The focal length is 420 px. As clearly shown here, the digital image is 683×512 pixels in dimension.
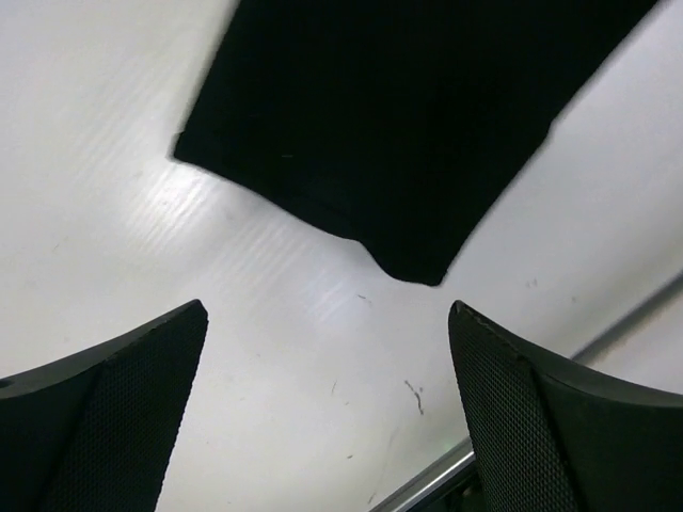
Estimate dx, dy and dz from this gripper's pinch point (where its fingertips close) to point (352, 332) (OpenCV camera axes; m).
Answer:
(0.014, 0.034, 0.147)

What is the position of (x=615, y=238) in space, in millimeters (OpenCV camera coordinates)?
(189, -15, 287)

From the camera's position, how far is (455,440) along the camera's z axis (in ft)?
1.167

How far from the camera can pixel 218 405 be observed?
31.1 cm

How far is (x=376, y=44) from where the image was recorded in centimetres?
21.1

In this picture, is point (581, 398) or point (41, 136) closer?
point (581, 398)

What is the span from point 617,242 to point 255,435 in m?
0.302

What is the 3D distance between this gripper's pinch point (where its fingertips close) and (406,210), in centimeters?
12.1

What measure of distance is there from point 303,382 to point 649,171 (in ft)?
0.901

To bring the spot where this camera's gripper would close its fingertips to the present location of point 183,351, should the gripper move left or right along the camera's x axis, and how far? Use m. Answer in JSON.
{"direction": "left", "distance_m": 0.042}

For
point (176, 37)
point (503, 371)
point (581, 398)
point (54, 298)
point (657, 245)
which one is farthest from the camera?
point (657, 245)

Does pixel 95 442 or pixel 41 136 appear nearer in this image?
pixel 95 442

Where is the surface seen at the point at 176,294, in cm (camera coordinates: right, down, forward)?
(-10.6, 2.2, 26.8)

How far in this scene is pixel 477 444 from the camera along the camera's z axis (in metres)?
0.114

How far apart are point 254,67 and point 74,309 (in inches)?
7.42

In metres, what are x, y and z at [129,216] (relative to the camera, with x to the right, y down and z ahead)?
(-0.124, -0.026, 0.244)

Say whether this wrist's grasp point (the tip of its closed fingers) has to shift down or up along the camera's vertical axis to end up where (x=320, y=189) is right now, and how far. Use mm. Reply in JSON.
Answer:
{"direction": "up", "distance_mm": 57}

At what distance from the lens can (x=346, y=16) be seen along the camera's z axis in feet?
0.671

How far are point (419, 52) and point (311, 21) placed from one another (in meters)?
0.057

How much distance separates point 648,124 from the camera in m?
0.254

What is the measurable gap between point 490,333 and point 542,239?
0.657ft

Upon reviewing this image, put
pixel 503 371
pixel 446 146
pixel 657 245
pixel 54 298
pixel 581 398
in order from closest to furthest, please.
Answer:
pixel 581 398
pixel 503 371
pixel 446 146
pixel 54 298
pixel 657 245

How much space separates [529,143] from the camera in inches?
9.69

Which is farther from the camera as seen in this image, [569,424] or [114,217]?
[114,217]

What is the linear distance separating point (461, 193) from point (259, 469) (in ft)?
0.891

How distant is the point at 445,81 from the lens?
22.2cm

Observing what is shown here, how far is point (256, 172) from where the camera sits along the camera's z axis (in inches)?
9.18
